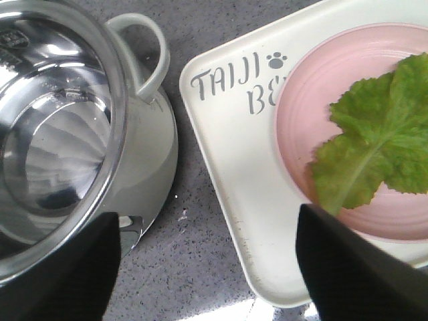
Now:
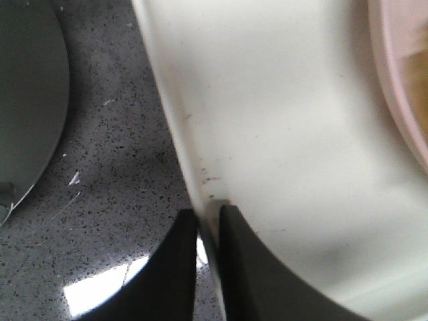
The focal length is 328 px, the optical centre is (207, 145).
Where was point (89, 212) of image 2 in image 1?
[193, 242]
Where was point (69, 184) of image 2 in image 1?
[179, 219]
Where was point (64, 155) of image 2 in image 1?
[175, 196]
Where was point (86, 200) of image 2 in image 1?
[191, 231]
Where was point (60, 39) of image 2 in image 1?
[172, 113]
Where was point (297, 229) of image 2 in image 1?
hidden
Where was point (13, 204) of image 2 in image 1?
[142, 232]
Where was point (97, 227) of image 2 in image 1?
[199, 254]
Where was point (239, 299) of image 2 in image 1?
on the gripper
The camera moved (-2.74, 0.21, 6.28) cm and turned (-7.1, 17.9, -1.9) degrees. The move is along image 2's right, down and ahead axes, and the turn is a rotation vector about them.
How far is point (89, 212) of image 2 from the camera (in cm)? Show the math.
Same point in image 1: (193, 242)
Lens distortion: small
With the camera's turn undone = (193, 242) rotated by (7.1, -17.9, 1.9) degrees = (85, 201)
Disparity in y = 201 - 212 = -11 px
Pixels from centre = 201 - 145 = 56 px
Depth = (focal length · move down - pixels from centre · move ahead) / disparity = (328 · 0.21 - 56 · 6.28) / (-11) = (68.88 - 351.68) / (-11) = -282.8 / (-11) = 25.7 cm
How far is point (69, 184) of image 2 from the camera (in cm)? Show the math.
Same point in image 1: (179, 219)
Lens distortion: small
With the camera's turn undone = (179, 219) rotated by (7.1, -17.9, 1.9) degrees = (69, 178)
Disparity in y = 178 - 184 = -6 px, too small to triangulate
Depth ≈ 25.7 cm
